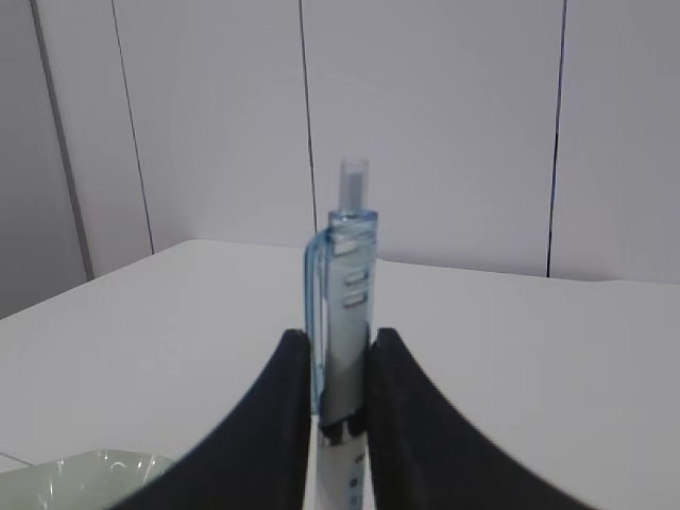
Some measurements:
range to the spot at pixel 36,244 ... 1103 mm
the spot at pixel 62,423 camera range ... 503 mm
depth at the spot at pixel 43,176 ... 1097 mm
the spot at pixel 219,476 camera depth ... 65 mm
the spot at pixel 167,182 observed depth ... 1052 mm
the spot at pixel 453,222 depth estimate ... 852 mm
